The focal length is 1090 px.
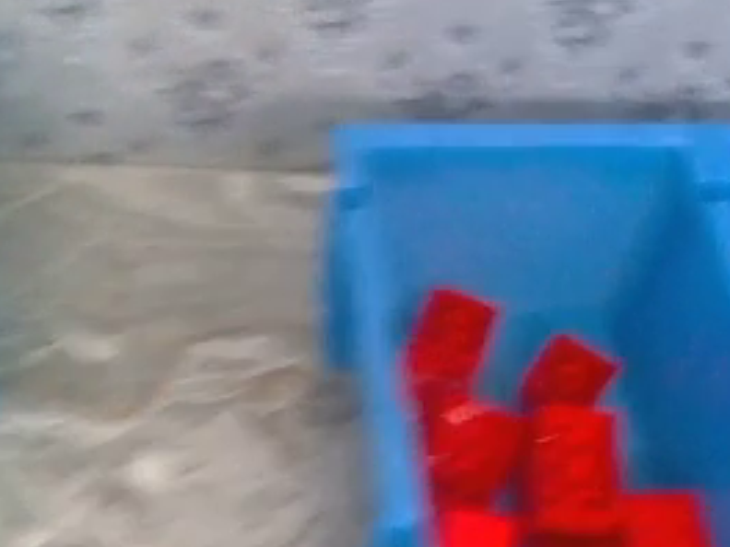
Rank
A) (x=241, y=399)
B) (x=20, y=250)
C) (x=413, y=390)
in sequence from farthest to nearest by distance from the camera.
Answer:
(x=20, y=250) > (x=241, y=399) > (x=413, y=390)

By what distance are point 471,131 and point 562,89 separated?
0.441 ft

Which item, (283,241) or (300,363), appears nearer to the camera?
(300,363)

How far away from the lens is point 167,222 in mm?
529

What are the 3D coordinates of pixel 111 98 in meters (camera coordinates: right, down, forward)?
(-0.119, -0.082, 0.533)

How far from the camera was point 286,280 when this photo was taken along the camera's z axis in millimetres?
515

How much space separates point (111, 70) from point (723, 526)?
0.34 metres

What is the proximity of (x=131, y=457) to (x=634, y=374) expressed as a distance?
0.731 ft

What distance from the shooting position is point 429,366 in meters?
0.46

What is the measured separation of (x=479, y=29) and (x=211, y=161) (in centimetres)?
15.2

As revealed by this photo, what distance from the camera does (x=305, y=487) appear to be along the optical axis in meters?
0.45

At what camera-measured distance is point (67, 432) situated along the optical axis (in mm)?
455

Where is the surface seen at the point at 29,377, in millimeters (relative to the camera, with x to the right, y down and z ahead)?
(-143, 45, 469)

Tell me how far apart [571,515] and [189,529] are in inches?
6.01

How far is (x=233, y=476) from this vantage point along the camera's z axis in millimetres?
451

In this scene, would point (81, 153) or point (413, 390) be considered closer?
point (413, 390)

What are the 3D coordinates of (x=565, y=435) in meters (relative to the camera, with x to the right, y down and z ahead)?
(0.079, 0.064, 0.422)

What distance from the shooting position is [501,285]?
1.616 ft

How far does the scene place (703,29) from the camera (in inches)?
20.37

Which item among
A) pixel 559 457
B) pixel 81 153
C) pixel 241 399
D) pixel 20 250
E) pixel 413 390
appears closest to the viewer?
pixel 559 457

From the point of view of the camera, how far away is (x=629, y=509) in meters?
0.41

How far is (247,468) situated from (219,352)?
2.34 inches

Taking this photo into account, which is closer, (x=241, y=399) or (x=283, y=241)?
(x=241, y=399)
